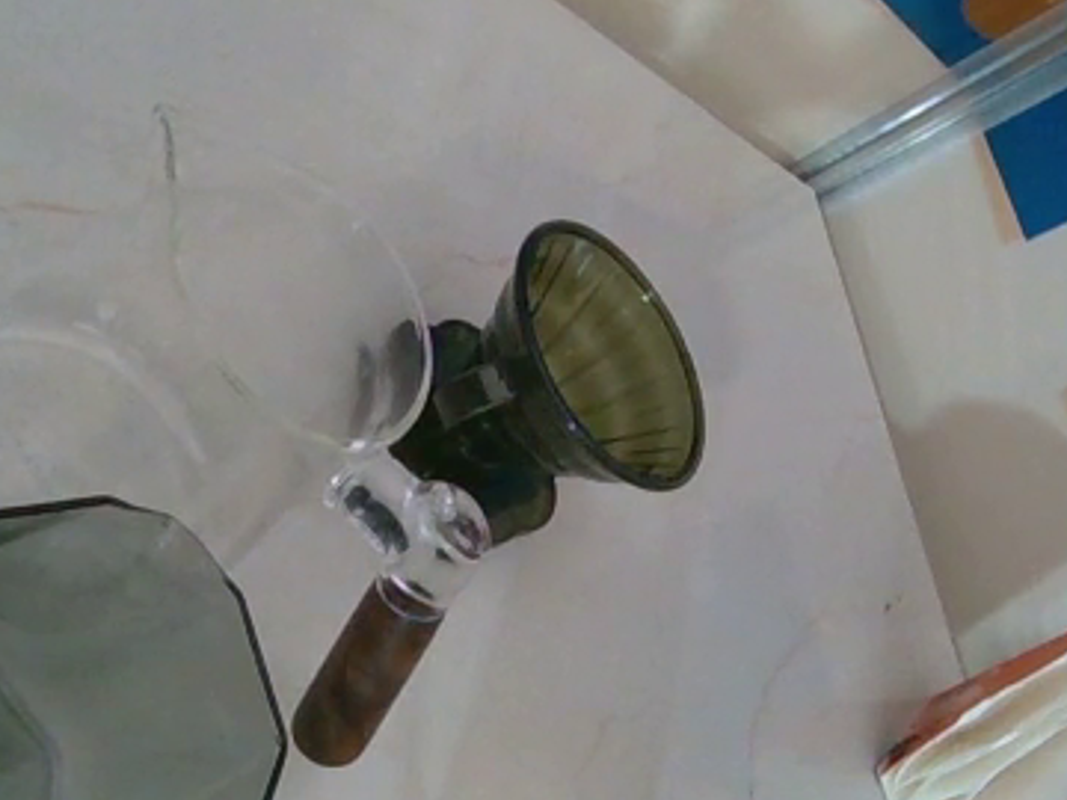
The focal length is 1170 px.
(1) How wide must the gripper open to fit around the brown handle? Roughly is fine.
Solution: Approx. 2 centimeters.
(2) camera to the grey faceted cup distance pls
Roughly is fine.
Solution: Approx. 29 centimeters.
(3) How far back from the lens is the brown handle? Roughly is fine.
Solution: Approx. 29 centimeters.
